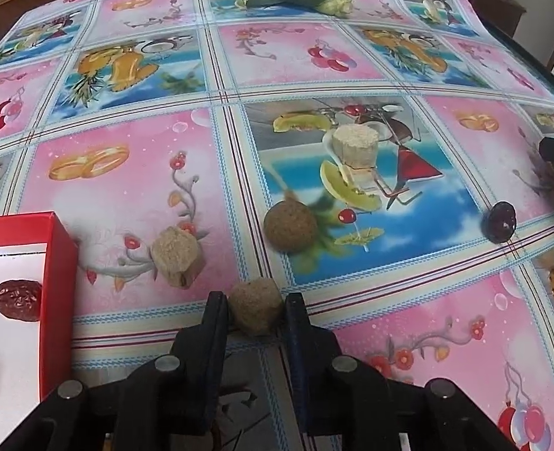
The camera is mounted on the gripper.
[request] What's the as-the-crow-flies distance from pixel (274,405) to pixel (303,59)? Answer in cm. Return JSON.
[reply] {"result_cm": 24.6}
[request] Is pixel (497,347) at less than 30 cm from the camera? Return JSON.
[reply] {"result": true}
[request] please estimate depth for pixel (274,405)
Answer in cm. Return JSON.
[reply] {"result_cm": 10.7}
